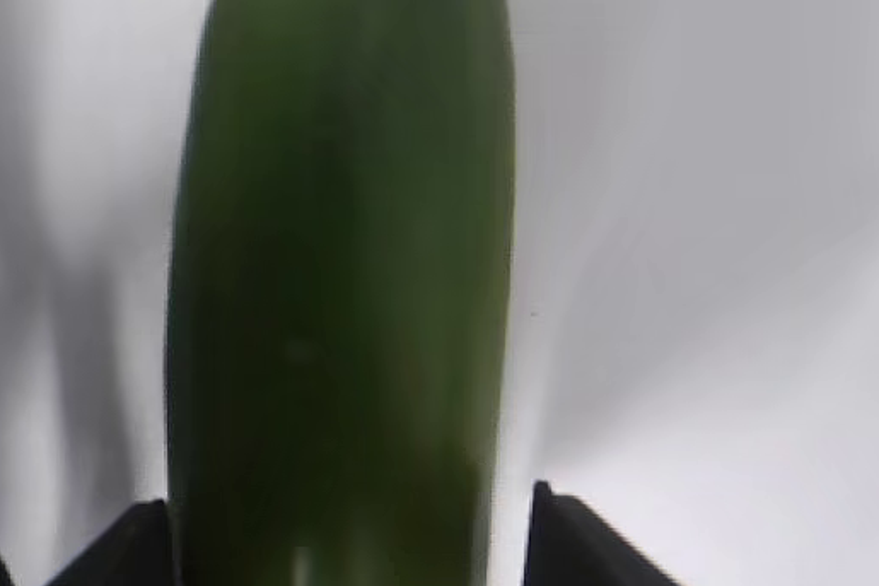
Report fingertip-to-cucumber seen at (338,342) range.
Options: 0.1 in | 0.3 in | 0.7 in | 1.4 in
1.4 in
